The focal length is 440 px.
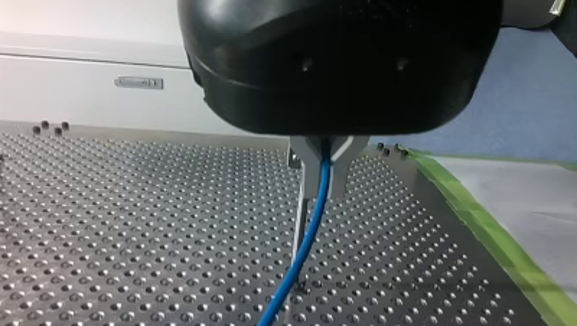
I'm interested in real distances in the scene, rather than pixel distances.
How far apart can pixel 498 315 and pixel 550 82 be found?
2.654 feet

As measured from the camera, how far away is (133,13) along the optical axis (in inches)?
50.91

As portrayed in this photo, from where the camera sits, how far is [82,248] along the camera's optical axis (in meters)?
0.372

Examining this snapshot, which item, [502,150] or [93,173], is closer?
[93,173]

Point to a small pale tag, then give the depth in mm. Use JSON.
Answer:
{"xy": [139, 81], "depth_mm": 1090}

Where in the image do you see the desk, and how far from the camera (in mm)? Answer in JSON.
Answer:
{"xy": [121, 225], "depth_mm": 414}

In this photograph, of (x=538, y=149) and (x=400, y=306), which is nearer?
(x=400, y=306)

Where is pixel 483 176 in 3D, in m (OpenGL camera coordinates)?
(0.287, -0.020, -0.646)

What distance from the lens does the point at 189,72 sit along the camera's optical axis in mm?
1100

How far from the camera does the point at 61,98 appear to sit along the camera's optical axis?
3.545ft

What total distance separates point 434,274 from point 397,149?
1.174ft

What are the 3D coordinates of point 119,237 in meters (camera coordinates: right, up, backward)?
(-0.152, -0.067, -0.394)

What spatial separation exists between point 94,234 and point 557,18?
46.24 inches

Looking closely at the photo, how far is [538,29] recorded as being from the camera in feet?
3.682

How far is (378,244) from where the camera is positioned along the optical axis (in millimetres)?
429

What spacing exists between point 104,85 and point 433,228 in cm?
90.1

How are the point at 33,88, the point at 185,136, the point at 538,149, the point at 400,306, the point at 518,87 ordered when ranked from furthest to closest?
the point at 33,88 > the point at 518,87 > the point at 538,149 > the point at 185,136 > the point at 400,306

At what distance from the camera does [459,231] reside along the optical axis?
1.543 feet

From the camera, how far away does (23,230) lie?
0.390m
